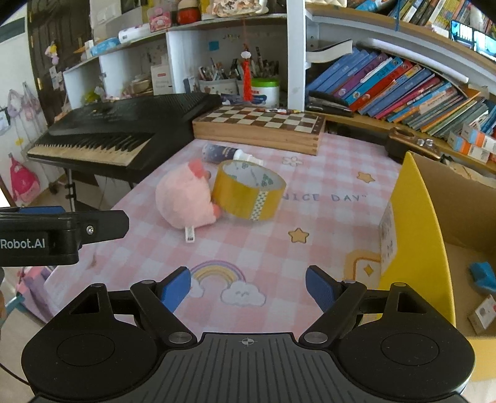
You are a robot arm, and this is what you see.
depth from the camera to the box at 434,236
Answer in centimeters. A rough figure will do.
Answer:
Approx. 12 cm
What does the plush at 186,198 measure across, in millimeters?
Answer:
Approx. 69 mm
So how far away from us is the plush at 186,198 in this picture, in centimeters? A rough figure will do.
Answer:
Approx. 26 cm
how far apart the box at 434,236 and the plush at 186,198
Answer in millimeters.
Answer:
Approx. 242 mm
